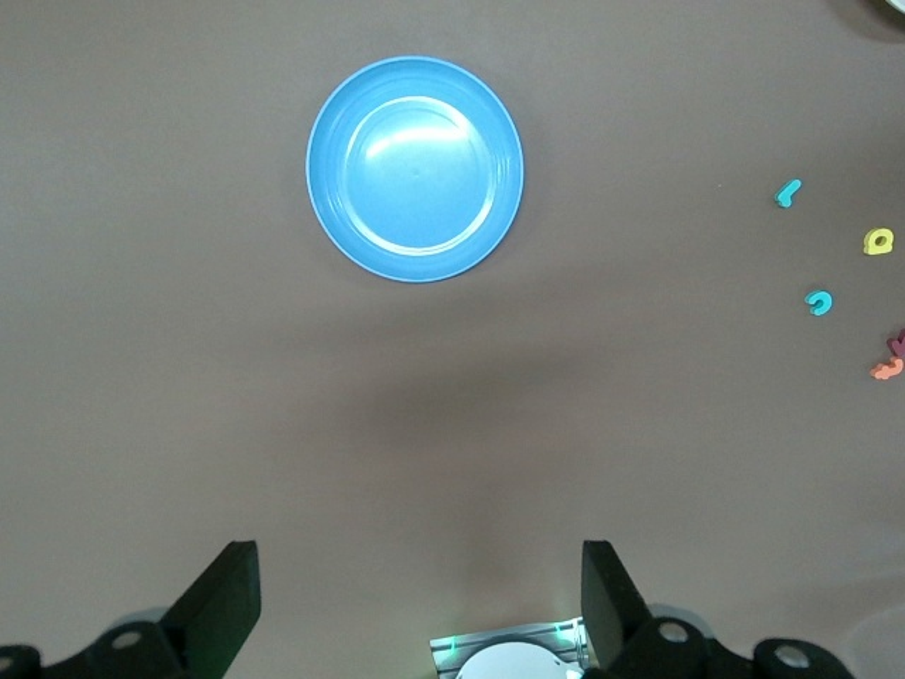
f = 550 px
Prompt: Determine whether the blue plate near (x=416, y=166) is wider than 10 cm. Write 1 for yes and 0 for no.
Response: 1

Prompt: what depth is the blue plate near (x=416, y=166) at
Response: 0.515 m

